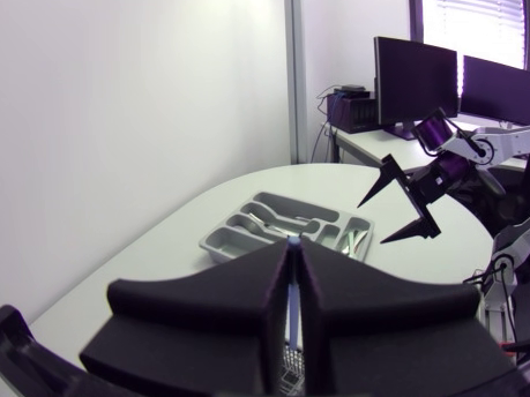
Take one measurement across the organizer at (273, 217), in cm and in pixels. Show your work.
True size ~ 41.0 cm
Edges: (215, 227), (373, 225)
Size in the image = sqrt((373 - 215)**2 + (227 - 225)**2) = 158 px
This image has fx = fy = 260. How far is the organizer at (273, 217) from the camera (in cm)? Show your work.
Distance = focal length * true size / size in the image = 260 * 41.0 / 158 = 67.5 cm
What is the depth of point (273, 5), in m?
1.083
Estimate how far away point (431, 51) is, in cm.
122.3
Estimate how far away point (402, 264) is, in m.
0.556
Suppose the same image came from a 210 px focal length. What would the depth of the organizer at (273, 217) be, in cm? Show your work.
Distance = focal length * true size / size in the image = 210 * 41.0 / 158 = 54.5 cm
